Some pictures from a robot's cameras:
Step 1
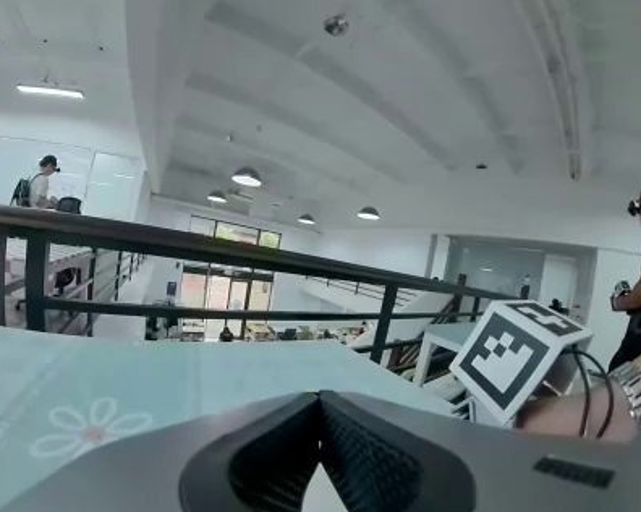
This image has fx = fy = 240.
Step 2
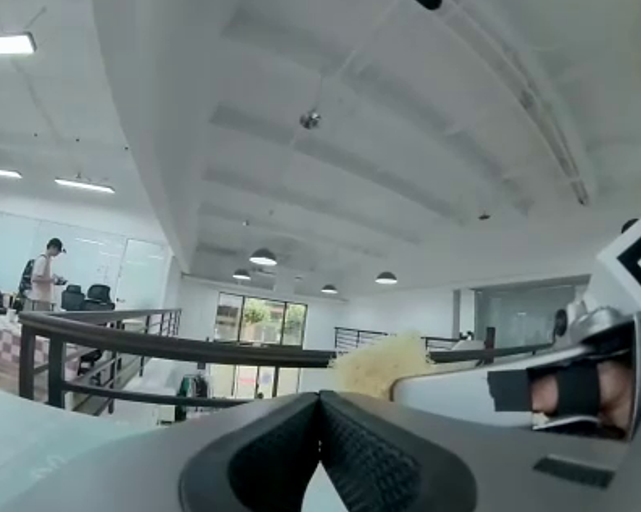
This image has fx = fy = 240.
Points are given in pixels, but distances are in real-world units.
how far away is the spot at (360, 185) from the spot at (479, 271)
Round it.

~325 cm

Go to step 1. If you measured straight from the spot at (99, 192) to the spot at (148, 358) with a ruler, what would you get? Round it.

~463 cm

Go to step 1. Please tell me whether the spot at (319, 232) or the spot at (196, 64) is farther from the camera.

The spot at (319, 232)

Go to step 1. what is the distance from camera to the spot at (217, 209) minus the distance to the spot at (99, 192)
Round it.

~271 cm

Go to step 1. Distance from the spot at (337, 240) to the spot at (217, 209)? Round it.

~333 cm

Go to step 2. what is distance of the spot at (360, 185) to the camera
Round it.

~424 cm

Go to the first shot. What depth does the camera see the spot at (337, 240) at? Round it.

~689 cm

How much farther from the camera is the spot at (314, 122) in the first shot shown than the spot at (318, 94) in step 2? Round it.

157 cm

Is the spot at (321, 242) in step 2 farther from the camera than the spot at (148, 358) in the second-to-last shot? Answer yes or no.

Yes

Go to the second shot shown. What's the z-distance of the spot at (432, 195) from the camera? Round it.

~432 cm

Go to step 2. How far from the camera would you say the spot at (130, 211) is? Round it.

~413 cm

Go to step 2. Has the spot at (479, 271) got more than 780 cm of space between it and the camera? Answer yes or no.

No

